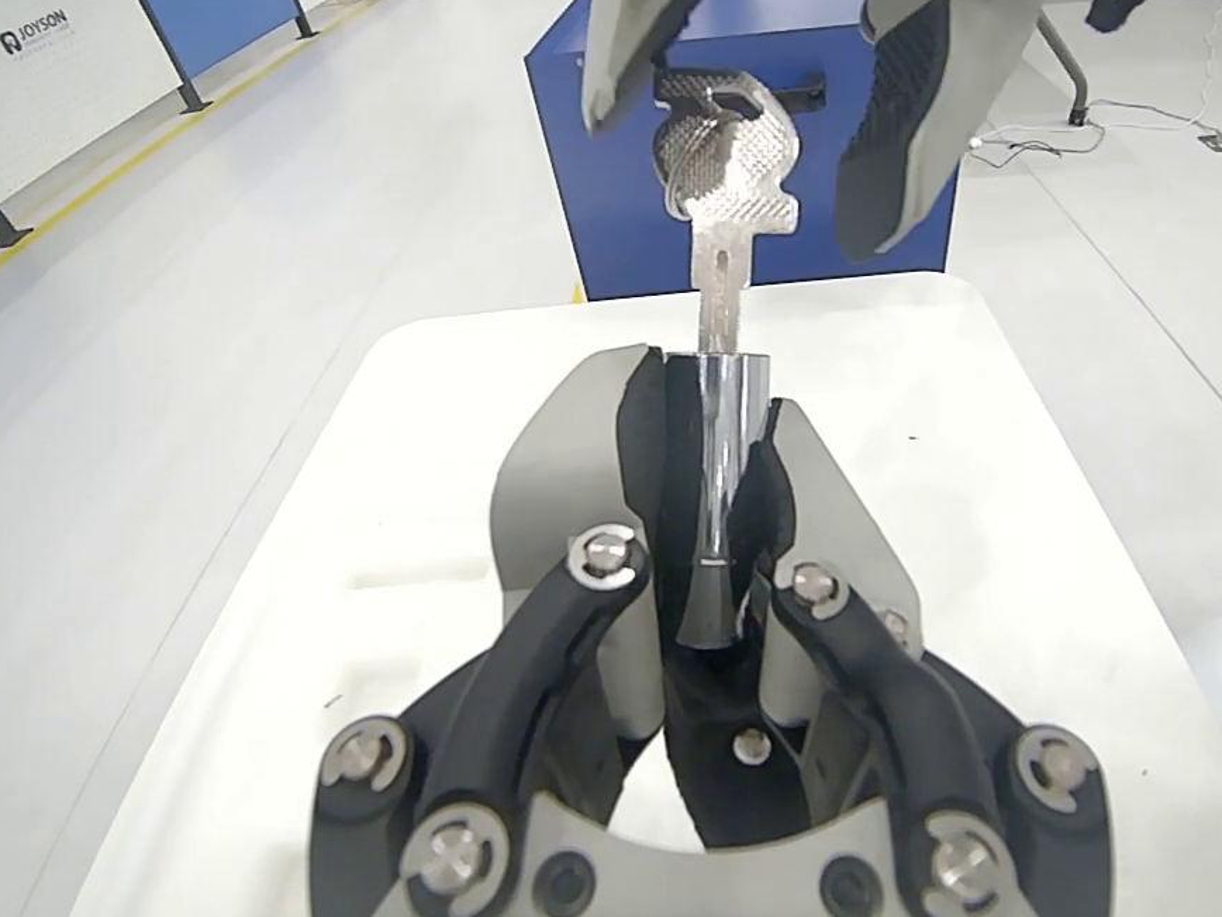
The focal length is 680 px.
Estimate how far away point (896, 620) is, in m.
0.086
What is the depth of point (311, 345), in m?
1.762
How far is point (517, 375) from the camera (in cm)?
61.3
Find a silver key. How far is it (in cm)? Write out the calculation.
Position in the image: (728, 145)
Edges: (726, 72), (726, 352)
Size in pixels = 352 - 72 = 280 px
Physical size: about 4.9 cm
Depth = focal length * physical size / size in pixels = 680 * 4.9 / 280 = 11.9 cm
